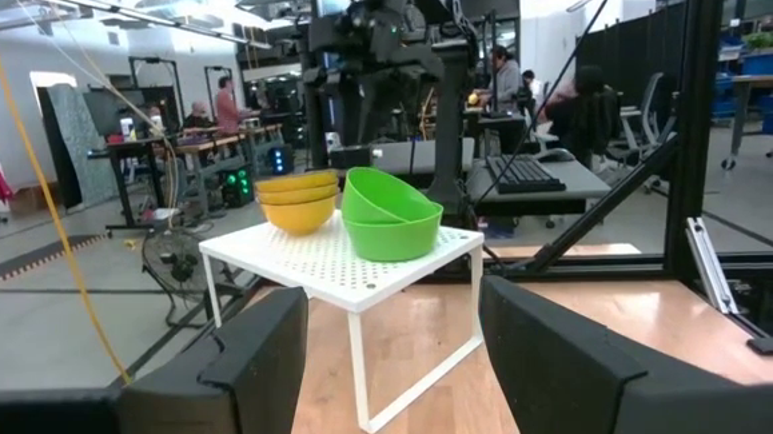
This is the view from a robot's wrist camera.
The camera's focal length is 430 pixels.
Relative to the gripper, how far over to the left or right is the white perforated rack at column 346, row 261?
left by 1.5 cm
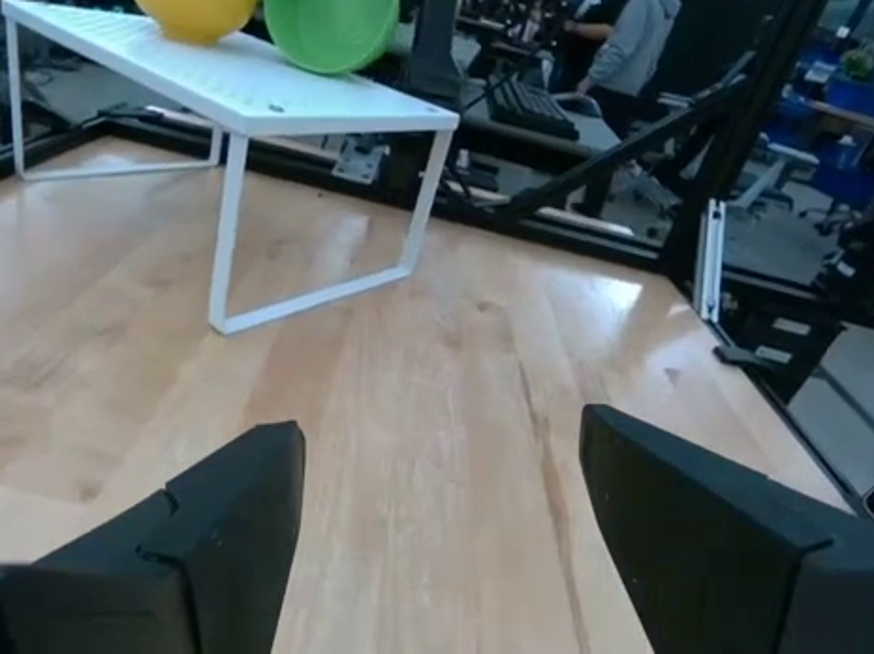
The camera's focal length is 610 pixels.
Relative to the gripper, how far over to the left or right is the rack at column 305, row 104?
left by 6.3 cm
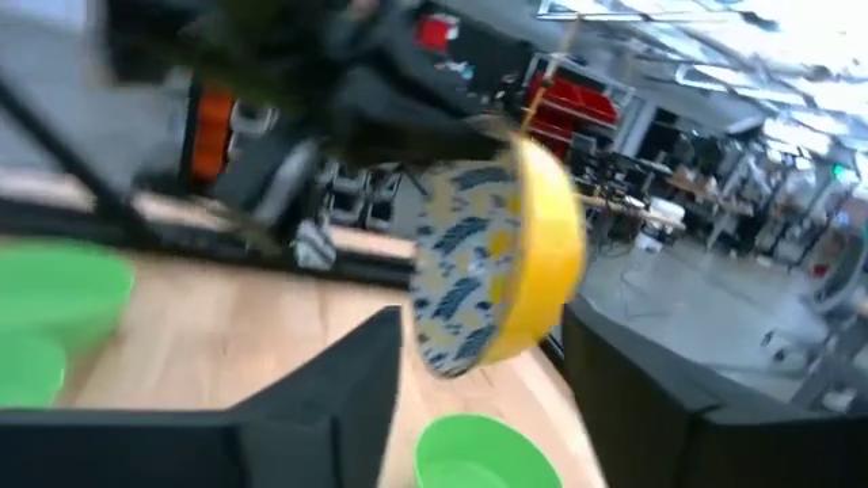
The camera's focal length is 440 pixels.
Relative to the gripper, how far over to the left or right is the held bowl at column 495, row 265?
right by 2.1 cm
